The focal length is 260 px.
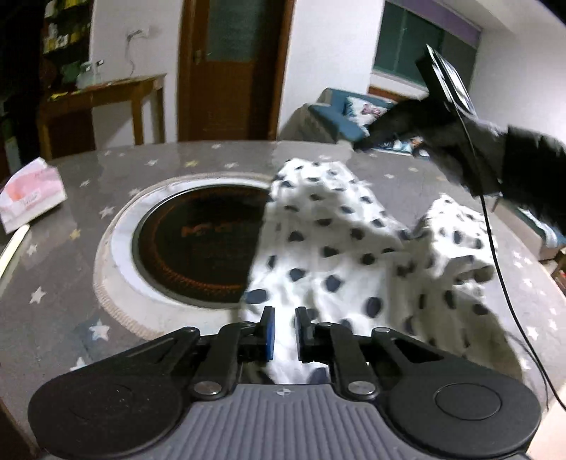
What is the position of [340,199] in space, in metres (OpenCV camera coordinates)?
(0.084, -0.074, 0.385)

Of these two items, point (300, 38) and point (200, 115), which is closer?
point (300, 38)

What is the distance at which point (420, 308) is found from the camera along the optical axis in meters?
0.24

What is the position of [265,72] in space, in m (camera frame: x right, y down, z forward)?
(-0.167, -1.556, 1.948)

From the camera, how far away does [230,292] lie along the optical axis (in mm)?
248

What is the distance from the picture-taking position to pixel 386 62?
2.36 meters

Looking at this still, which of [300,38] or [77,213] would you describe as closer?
[77,213]

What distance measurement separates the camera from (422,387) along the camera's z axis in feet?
0.18

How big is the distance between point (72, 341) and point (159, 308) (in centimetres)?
9.6

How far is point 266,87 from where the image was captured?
80.29 inches

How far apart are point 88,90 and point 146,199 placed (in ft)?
4.52

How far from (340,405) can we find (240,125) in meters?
2.52

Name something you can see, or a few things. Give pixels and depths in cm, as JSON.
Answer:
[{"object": "round hob", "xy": [198, 244], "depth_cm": 29.6}, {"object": "spotted garment", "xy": [340, 248], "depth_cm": 30.2}]

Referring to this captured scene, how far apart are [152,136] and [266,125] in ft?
3.46

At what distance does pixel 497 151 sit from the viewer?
0.20m

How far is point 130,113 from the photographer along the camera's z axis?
1731mm

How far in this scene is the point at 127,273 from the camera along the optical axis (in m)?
0.24

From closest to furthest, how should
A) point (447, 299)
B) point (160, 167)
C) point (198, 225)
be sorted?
point (447, 299) → point (198, 225) → point (160, 167)
